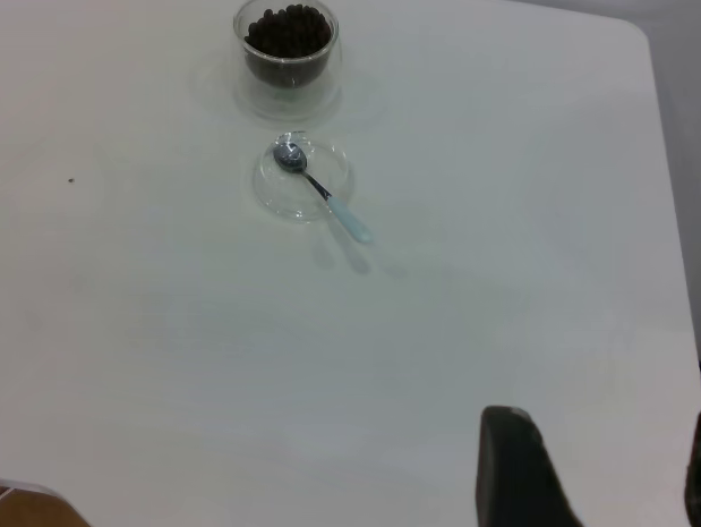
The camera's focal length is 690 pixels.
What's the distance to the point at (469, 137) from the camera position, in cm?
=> approximately 62.0 centimetres
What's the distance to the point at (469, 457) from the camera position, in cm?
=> approximately 46.7 centimetres
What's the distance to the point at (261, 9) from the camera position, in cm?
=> approximately 60.5 centimetres
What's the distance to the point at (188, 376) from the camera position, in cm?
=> approximately 47.6 centimetres
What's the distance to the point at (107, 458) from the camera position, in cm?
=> approximately 44.2 centimetres
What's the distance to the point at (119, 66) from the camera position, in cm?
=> approximately 62.2 centimetres
